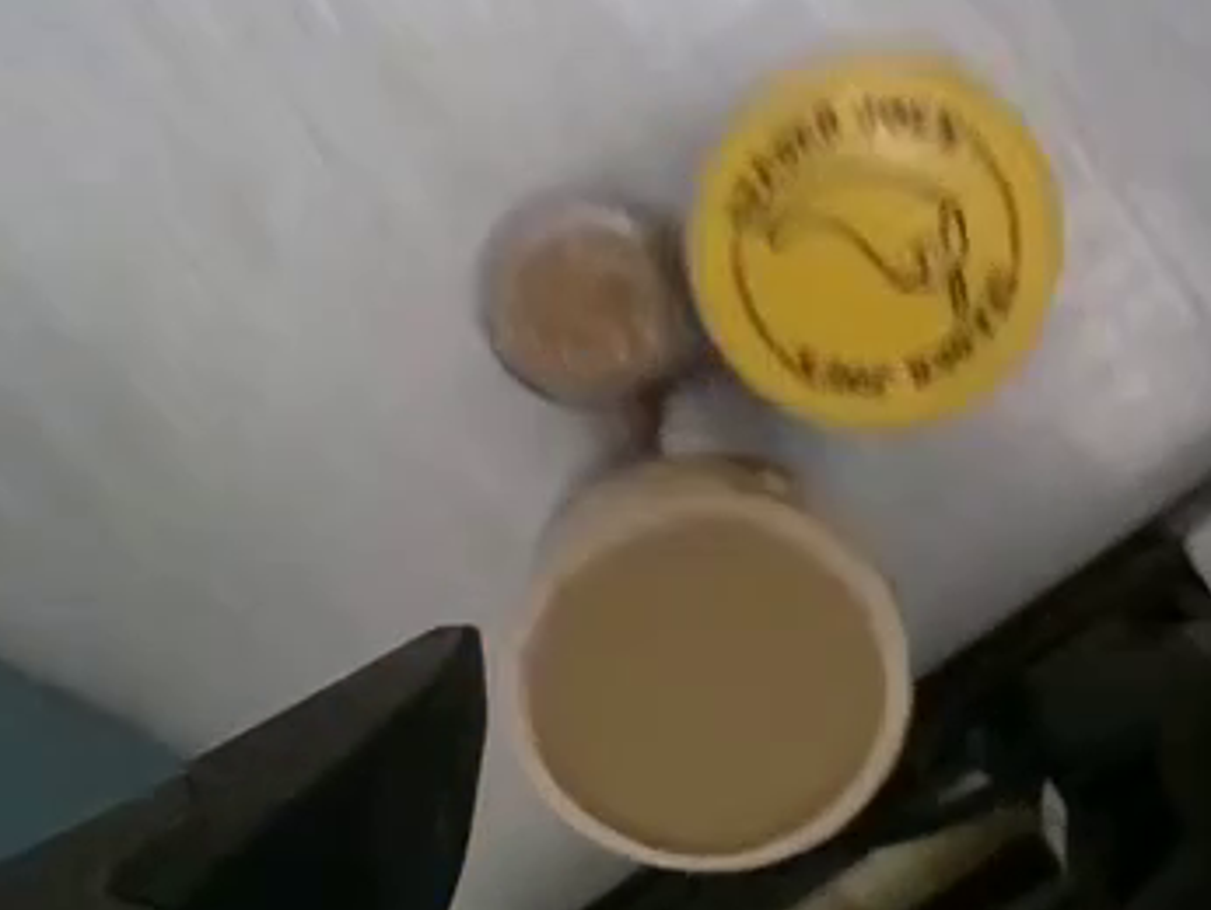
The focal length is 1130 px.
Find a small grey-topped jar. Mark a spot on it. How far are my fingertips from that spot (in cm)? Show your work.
Where the fingertips would meet: pixel (841, 672), depth ≈ 10.9 cm
Small grey-topped jar: pixel (586, 295), depth ≈ 19.9 cm
Ahead = object depth - fingertip depth = 19.9 - 10.9 = 9.0 cm
Right of the fingertips ≈ -3.6 cm
Down from the fingertips ≈ -5.1 cm
Total distance = √(ahead² + right² + down²) = √(9.0² + (-3.6)² + (-5.1)²) = 11.0 cm
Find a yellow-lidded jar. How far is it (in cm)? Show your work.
Location: (873, 236)
Edge pixels: (687, 243), (1058, 243)
Size in the image = 1058 - 687 = 371 px
Real size ≈ 4.8 cm
Depth = focal length · real size / size in the image = 1130 · 4.8 / 371 = 14.6 cm
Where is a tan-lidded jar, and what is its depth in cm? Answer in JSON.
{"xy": [708, 666], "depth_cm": 16.5}
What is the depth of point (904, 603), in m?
0.277
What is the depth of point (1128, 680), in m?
0.215
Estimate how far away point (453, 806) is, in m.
0.097
